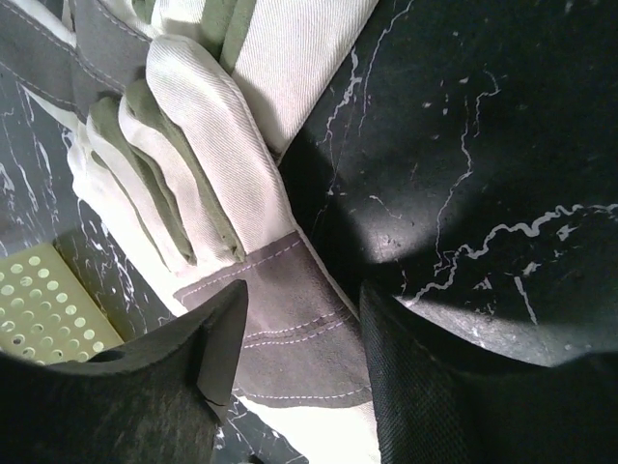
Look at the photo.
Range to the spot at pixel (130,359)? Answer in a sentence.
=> The spot at pixel (130,359) lies at roughly 7.0 cm from the camera.
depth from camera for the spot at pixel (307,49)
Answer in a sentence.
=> The estimated depth of the spot at pixel (307,49) from the camera is 11.2 cm.
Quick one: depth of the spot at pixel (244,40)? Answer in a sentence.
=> The z-distance from the camera to the spot at pixel (244,40) is 12.0 cm.
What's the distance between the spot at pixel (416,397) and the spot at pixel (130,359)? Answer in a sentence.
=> A straight line from the spot at pixel (416,397) to the spot at pixel (130,359) would be 5.3 cm long.
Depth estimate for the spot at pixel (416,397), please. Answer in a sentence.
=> The distance between the lens and the spot at pixel (416,397) is 7.0 cm.
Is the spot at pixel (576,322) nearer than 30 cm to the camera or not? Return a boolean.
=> True
